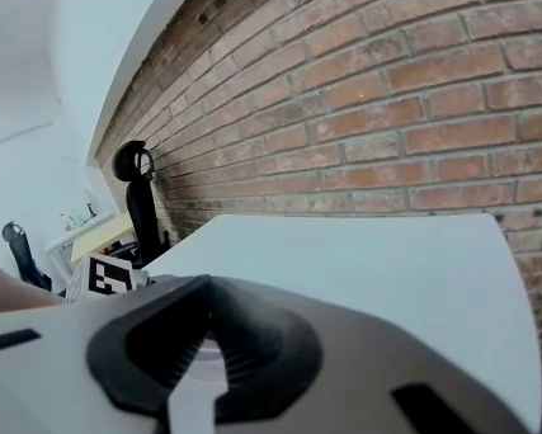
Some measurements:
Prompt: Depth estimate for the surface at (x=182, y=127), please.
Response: 59.9 centimeters

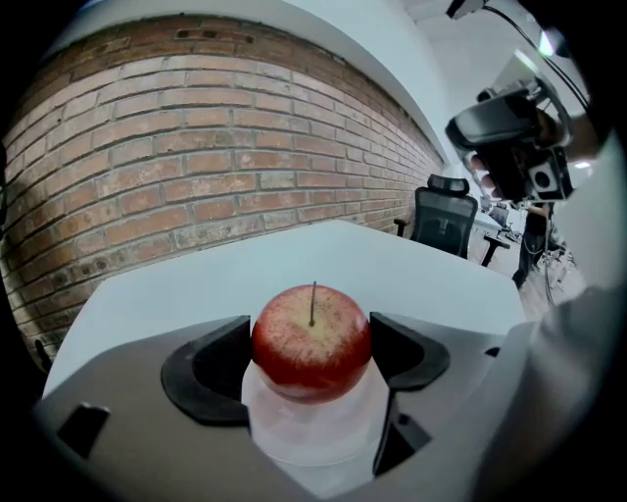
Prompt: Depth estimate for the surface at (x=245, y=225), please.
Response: 38.6 centimeters

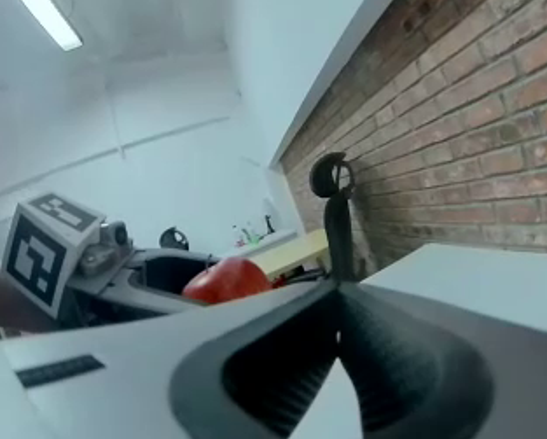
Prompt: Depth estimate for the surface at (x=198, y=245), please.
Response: 270.0 centimeters

